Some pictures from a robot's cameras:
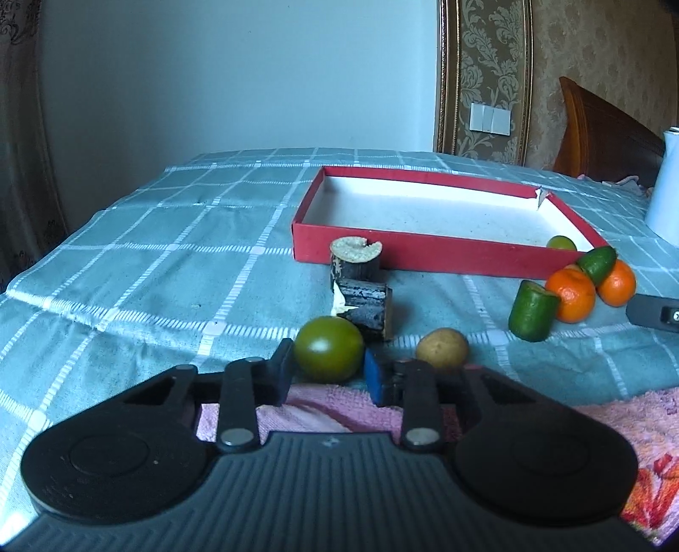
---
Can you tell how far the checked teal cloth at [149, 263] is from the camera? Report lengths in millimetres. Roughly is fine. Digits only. 260
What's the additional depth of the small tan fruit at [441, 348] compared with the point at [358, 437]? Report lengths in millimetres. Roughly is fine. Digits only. 89
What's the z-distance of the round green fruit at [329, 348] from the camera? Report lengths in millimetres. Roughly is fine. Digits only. 138
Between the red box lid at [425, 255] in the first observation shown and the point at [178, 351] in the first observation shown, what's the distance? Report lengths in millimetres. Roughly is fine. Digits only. 189
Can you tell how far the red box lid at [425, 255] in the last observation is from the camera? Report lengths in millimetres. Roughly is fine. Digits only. 239
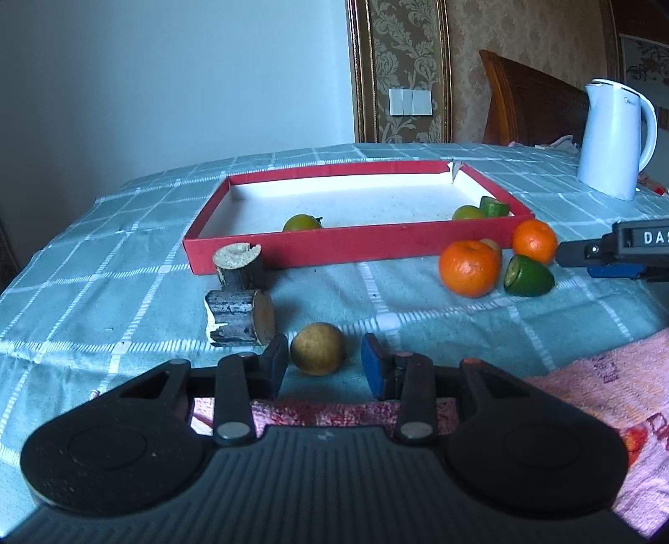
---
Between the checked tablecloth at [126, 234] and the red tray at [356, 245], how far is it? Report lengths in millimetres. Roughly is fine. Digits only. 305
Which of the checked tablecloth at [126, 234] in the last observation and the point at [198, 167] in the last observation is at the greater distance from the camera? point at [198, 167] in the last observation
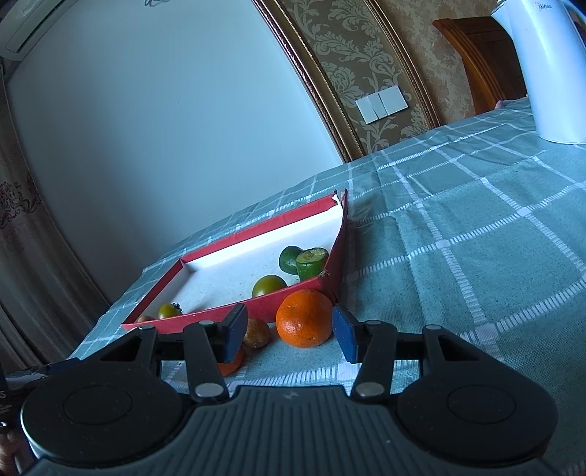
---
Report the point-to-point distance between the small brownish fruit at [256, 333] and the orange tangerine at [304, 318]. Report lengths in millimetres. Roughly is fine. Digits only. 55
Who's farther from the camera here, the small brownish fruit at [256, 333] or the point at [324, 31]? point at [324, 31]
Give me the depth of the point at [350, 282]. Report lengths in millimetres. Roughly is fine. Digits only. 245
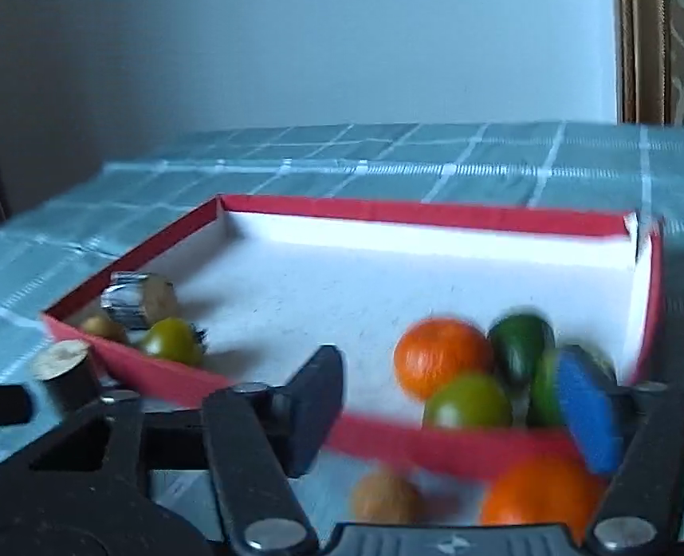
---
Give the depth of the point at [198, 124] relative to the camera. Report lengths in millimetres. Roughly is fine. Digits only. 1029
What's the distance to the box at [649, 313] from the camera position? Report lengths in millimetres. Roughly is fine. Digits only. 247
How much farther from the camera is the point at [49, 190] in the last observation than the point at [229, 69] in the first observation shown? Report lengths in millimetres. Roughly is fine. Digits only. 426
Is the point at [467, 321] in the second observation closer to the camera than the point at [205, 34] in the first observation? Yep
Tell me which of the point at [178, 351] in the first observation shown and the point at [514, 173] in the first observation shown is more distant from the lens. point at [514, 173] in the first observation shown
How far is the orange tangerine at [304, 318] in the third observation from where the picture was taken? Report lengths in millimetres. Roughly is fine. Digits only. 184
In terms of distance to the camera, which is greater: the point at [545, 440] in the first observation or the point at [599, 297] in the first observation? point at [599, 297] in the first observation
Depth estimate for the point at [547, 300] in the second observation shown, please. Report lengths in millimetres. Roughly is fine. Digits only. 193
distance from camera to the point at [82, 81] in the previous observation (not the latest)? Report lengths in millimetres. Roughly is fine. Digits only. 778
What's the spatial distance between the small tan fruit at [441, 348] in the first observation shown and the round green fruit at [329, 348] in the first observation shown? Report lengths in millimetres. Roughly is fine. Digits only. 58
